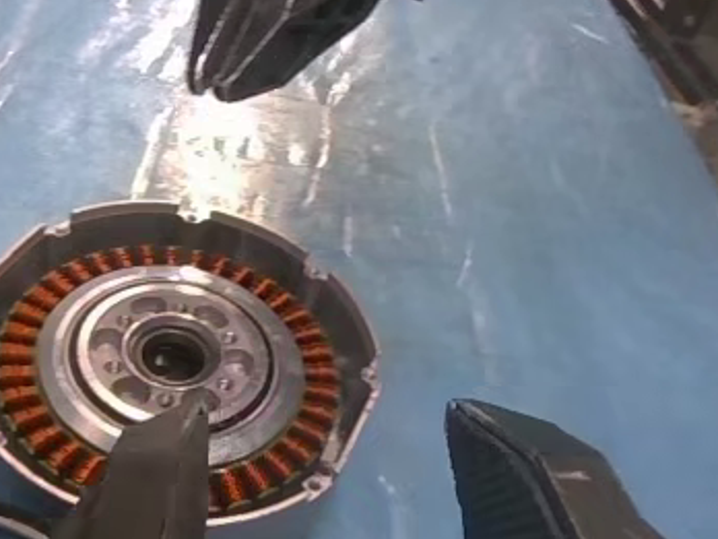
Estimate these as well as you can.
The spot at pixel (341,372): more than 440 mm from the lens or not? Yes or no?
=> No
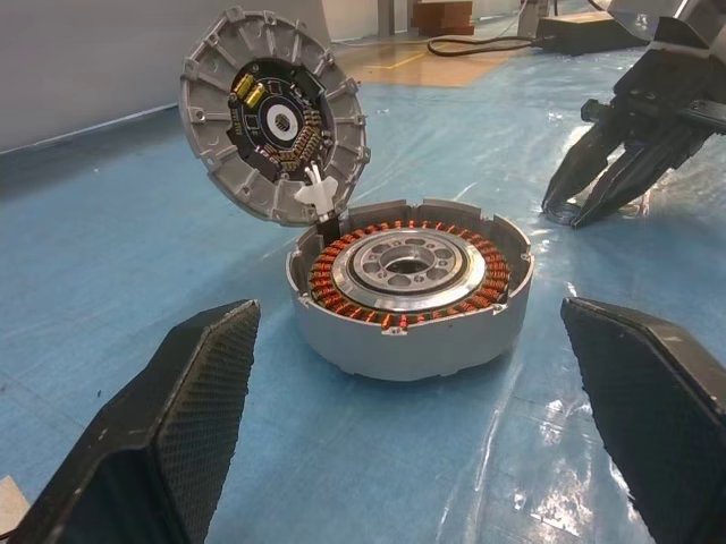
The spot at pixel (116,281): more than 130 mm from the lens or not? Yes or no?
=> Yes
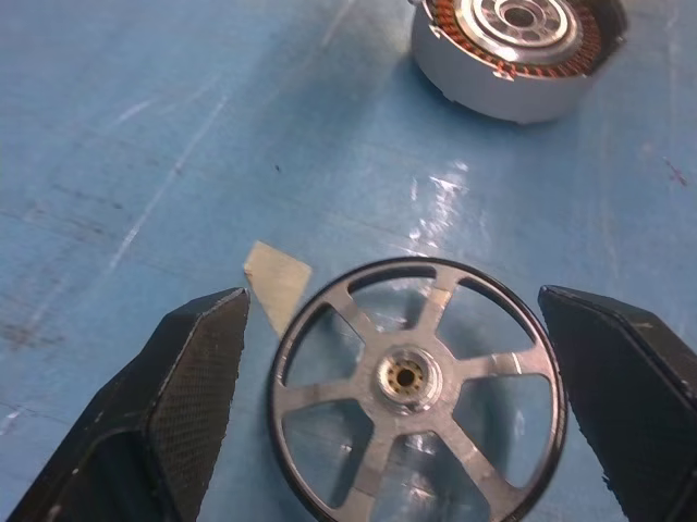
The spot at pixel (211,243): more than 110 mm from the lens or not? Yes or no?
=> Yes
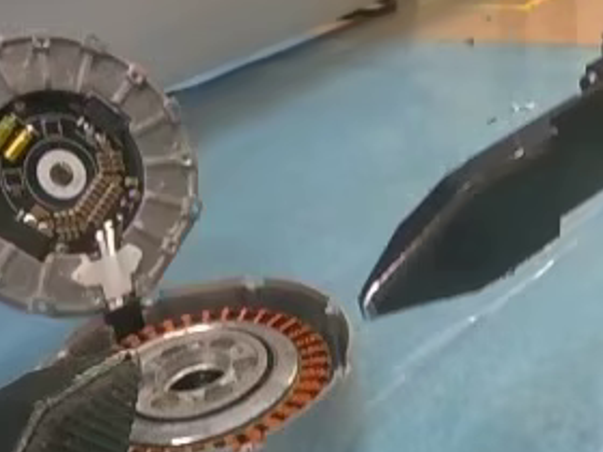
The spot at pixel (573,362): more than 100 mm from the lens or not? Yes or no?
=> Yes
